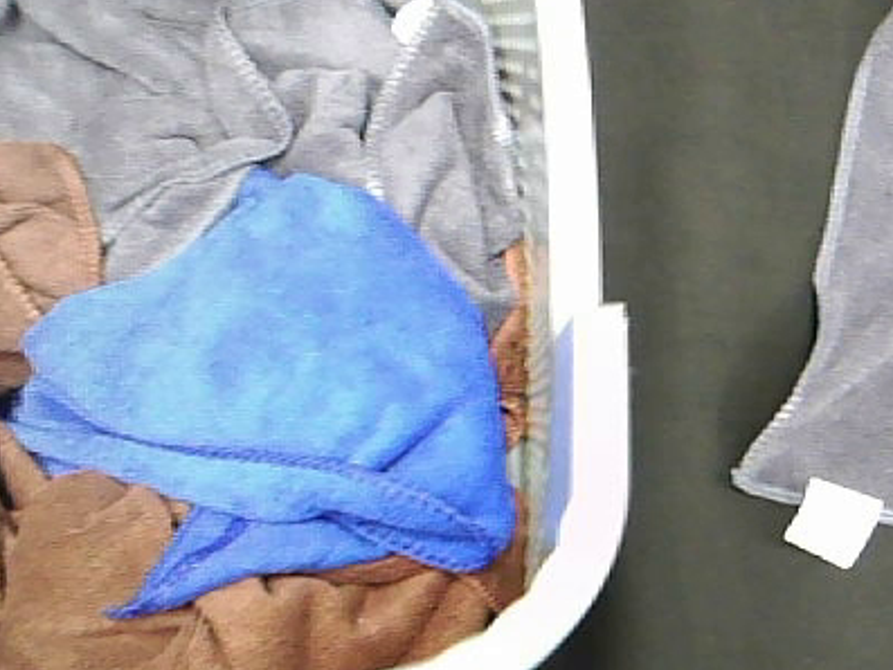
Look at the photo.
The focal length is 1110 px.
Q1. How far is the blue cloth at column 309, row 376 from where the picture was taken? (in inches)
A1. 13.4 inches

